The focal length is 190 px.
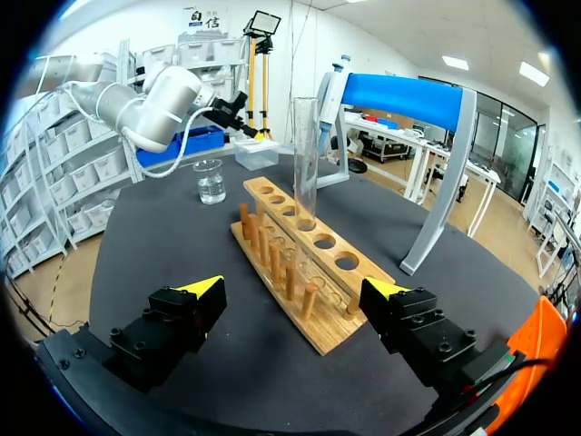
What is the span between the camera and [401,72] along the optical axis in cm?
325.2

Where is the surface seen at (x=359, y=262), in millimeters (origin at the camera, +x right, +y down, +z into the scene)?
(57, 44, 156)

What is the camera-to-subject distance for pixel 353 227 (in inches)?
13.07

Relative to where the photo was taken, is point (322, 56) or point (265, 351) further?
point (322, 56)

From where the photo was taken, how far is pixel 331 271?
151mm

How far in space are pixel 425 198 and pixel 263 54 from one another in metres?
2.54

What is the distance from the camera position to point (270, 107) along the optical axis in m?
2.24

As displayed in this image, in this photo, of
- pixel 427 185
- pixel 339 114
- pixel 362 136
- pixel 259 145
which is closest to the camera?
pixel 339 114

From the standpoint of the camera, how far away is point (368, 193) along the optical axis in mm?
441

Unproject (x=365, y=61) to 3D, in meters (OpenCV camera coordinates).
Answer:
(1.344, -2.846, 2.607)

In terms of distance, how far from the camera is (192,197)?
41.3 centimetres

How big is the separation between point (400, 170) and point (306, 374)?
10.990ft

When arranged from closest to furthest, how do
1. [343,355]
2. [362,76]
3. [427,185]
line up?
[343,355] → [362,76] → [427,185]

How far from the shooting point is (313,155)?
14.9 centimetres

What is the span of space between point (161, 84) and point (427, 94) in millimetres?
435

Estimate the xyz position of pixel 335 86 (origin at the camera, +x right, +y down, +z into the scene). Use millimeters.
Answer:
(72, -220, 281)

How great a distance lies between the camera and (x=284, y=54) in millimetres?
1923

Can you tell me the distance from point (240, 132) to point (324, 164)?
1.84m

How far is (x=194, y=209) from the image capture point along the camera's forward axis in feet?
1.22

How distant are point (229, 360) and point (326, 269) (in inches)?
5.52

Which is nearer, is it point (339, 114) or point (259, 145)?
point (339, 114)

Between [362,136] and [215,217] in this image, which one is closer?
[215,217]

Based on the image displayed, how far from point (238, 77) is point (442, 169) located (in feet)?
10.67
